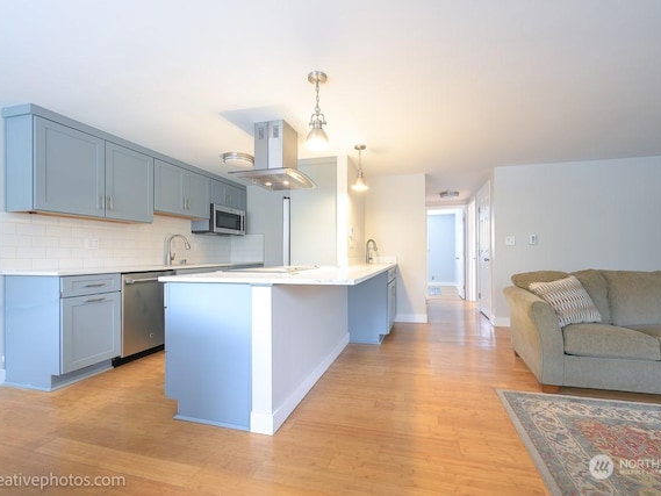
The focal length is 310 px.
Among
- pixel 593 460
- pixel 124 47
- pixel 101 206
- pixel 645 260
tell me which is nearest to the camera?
pixel 593 460

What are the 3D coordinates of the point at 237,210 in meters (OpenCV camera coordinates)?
(-1.36, -0.55, 4.57)

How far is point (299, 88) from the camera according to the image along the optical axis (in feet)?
6.87

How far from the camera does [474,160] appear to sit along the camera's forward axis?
3.66 metres

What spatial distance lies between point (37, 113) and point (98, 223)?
41.2 inches

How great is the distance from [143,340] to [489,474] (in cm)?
295

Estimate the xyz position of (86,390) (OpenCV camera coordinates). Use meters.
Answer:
(-1.78, 1.04, 2.30)

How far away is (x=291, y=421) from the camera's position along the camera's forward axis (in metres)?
1.82

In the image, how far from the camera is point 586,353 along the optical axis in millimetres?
2066

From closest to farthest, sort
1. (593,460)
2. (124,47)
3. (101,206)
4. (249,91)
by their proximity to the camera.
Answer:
1. (593,460)
2. (124,47)
3. (249,91)
4. (101,206)

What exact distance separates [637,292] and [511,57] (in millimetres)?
2292

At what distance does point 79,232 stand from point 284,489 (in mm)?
2907

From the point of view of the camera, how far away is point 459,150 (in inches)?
130

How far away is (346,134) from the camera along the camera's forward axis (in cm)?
287

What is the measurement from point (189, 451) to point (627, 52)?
124 inches

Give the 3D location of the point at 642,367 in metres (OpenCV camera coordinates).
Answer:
(2.08, 0.80, 1.99)

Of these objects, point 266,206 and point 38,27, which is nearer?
point 38,27

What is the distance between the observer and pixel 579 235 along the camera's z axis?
12.3 feet

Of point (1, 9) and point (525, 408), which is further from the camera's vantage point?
point (525, 408)

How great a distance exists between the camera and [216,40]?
1.62 meters

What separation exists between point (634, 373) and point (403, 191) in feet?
10.2

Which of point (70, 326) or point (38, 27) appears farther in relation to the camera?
point (70, 326)

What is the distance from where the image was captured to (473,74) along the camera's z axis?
6.21 feet
